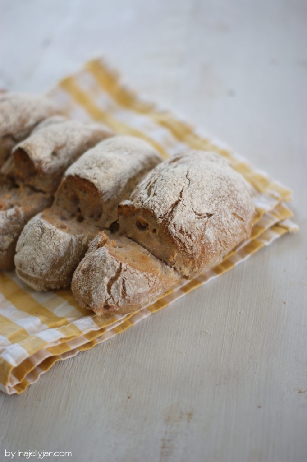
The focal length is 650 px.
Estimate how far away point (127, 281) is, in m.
0.37
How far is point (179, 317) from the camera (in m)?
0.40
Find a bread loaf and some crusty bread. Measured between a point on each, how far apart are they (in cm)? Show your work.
Bread loaf: pixel (167, 231), depth ≈ 38.0 cm
Crusty bread: pixel (81, 210), depth ≈ 41.7 cm
Difference in the image plane ≈ 5.6 cm
Depth difference = 41.7 - 38.0 = 3.7 cm
Total distance = √(difference in the image plane² + depth difference²) = √(5.6² + 3.7²) = 6.7 cm
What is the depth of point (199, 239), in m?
0.38
